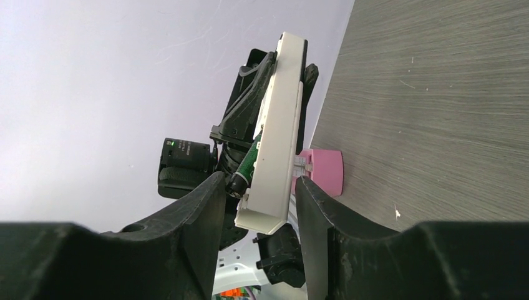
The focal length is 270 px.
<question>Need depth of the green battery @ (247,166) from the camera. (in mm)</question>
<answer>149</answer>
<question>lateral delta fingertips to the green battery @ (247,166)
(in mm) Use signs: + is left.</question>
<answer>7</answer>
